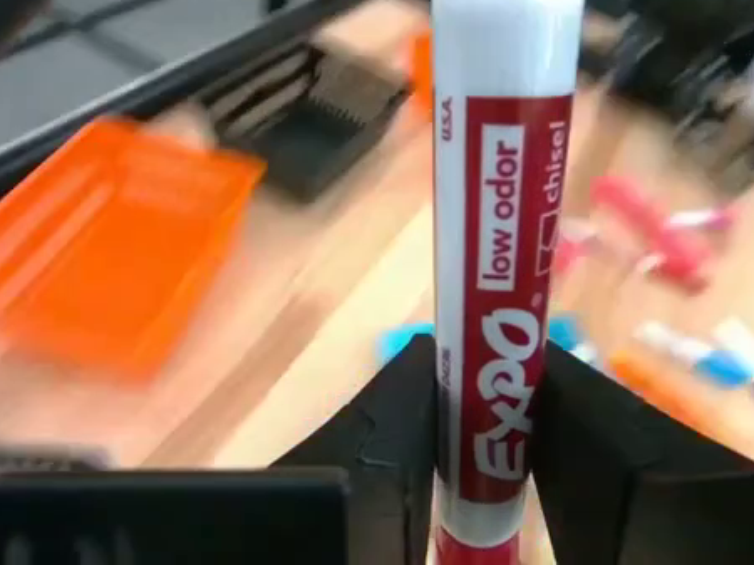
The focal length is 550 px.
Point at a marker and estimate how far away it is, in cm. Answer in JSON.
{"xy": [714, 362], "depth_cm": 41.3}
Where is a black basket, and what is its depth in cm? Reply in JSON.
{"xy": [304, 106], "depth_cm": 50.2}
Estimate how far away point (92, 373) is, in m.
0.296
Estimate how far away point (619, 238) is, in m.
0.489
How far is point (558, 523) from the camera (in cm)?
8.1
